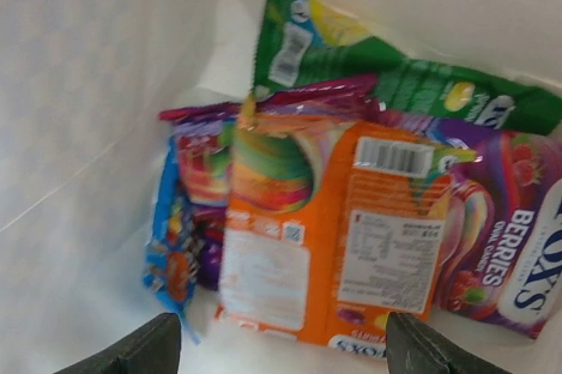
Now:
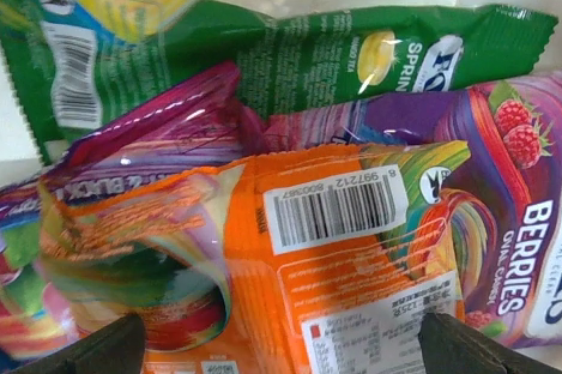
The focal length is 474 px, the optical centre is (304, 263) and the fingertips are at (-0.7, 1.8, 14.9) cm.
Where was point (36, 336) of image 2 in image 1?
[211, 189]
